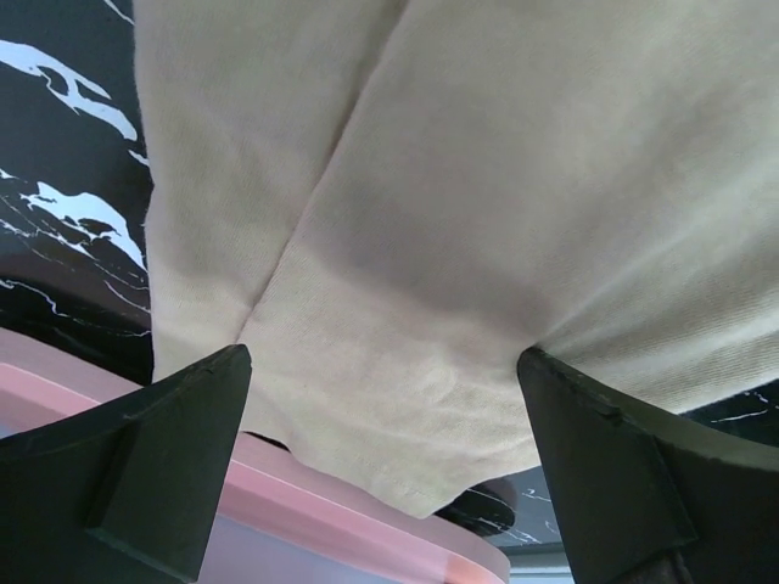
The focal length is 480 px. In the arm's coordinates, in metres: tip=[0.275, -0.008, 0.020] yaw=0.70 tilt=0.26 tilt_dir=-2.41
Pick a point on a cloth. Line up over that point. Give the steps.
Cloth: at (409, 194)
Where the gripper would land: (391, 339)
Error right in the image ≈ 0.002 m
Error up in the image ≈ 0.055 m
Image right, in the arm's axes = (cos(yaw), sin(yaw)) = (cos(0.70), sin(0.70)) = (0.765, 0.644)
Image up, in the arm's axes = (-sin(yaw), cos(yaw)) = (-0.644, 0.765)
Move = error right × image right + error up × image up = 0.002 × (0.765, 0.644) + 0.055 × (-0.644, 0.765) = (-0.034, 0.043) m
Goal = tip + move = (0.275, -0.008) + (-0.034, 0.043) = (0.241, 0.035) m
Length of the move = √((-0.034)² + 0.043²) = 0.055 m
Lined up before the move (within 0.02 m)? 0.055 ≥ 0.02, so no
